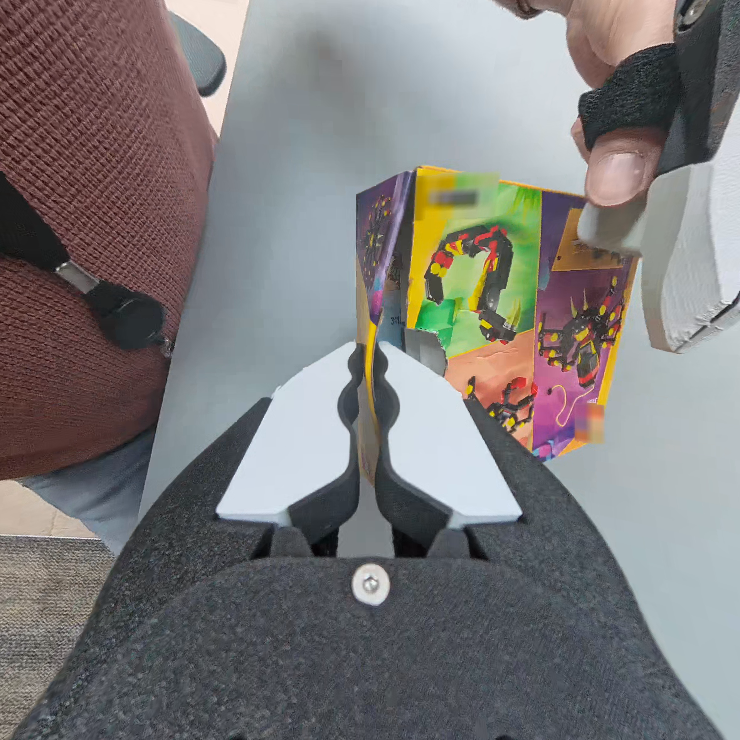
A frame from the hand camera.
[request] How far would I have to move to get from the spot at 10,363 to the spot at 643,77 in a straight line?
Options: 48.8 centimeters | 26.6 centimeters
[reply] 26.6 centimeters
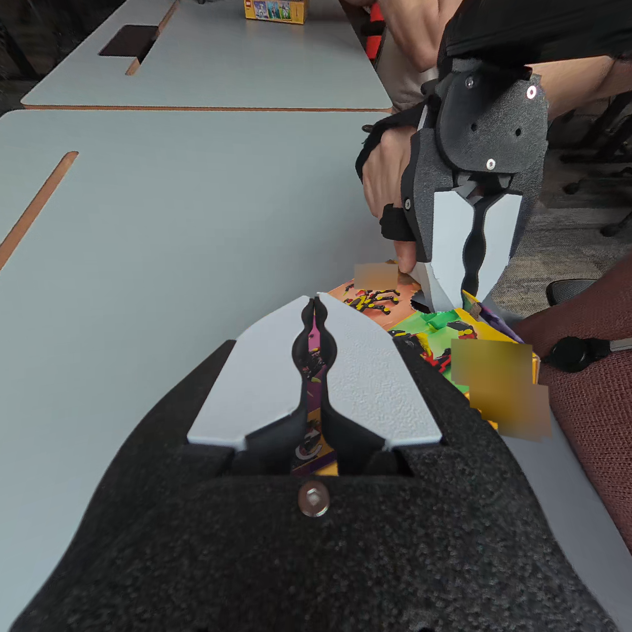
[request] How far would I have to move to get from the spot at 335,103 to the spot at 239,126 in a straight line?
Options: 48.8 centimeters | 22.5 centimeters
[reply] 22.5 centimeters
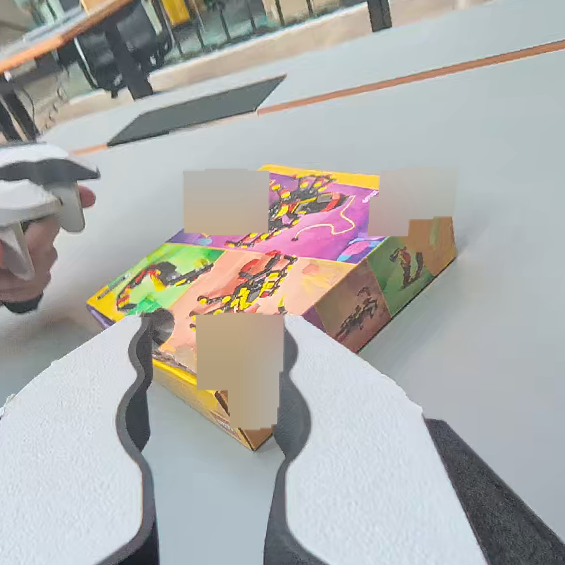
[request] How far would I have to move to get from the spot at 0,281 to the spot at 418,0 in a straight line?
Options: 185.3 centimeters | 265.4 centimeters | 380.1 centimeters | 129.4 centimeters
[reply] 380.1 centimeters
